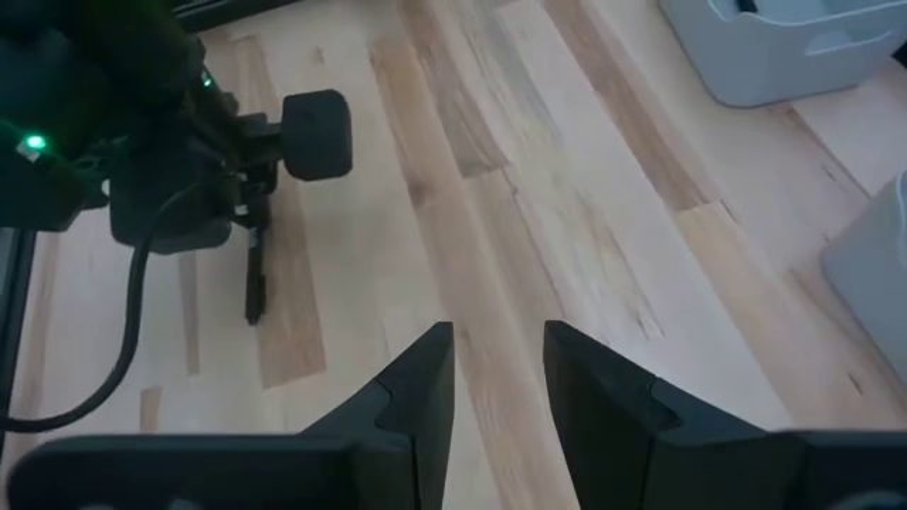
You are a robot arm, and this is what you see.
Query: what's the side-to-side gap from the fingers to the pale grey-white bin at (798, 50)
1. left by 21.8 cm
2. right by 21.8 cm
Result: 2.
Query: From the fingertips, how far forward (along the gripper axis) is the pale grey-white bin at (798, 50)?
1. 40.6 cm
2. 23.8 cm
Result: 2.
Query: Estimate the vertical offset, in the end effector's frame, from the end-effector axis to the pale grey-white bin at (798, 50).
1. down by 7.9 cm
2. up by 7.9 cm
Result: 2.
